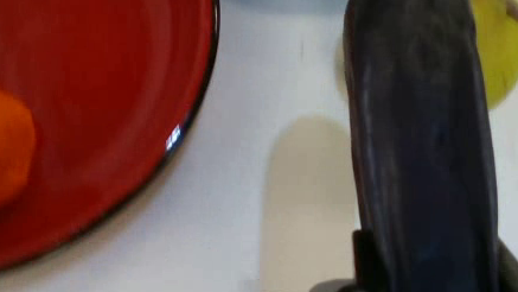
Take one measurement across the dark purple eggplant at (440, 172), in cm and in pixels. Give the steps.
Actual size ≈ 3.2 cm
Opposite edges: (356, 182), (493, 167)
Size in the image = √((493 − 356)² + (182 − 167)²) = 138 px
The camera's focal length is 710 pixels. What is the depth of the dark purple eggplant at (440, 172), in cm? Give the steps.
Distance = focal length × actual size ÷ size in the image = 710 × 3.2 ÷ 138 = 16.5 cm
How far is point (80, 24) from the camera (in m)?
0.36
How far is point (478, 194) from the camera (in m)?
0.16
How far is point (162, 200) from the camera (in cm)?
33.6
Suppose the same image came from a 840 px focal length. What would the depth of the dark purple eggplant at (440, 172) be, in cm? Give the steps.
Distance = focal length × actual size ÷ size in the image = 840 × 3.2 ÷ 138 = 19.5 cm
